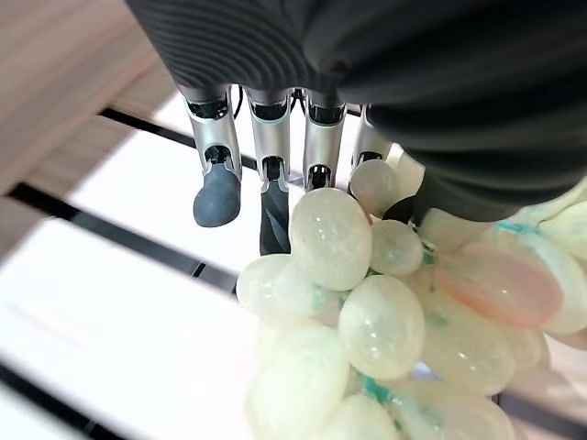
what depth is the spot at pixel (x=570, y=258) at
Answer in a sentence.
Along the camera's viewing axis, the spot at pixel (x=570, y=258) is 4.1 inches out.
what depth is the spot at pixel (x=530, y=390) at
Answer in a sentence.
Along the camera's viewing axis, the spot at pixel (x=530, y=390) is 5.4 inches out.
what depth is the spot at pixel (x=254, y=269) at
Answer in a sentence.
Along the camera's viewing axis, the spot at pixel (x=254, y=269) is 3.8 inches out.
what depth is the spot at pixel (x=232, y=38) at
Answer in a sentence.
Along the camera's viewing axis, the spot at pixel (x=232, y=38) is 2.6 inches out.
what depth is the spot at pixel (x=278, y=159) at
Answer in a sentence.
Along the camera's viewing axis, the spot at pixel (x=278, y=159) is 4.9 inches out.
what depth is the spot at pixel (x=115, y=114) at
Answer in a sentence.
Along the camera's viewing axis, the spot at pixel (x=115, y=114) is 8.5 inches out.
